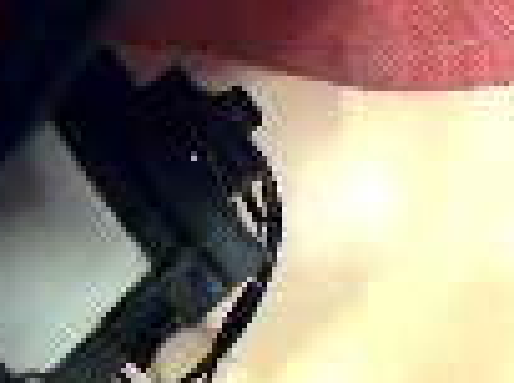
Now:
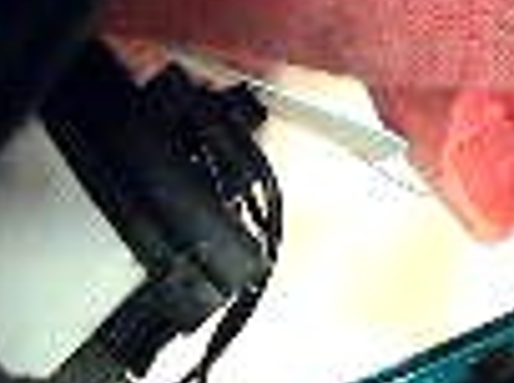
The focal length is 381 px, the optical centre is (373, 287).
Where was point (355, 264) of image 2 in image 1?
out of view
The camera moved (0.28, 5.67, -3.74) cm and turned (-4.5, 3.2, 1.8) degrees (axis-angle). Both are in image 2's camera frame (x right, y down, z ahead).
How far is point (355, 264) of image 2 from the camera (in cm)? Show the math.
Same point in image 1: out of view, so can't triangulate
Depth ≈ 20.5 cm
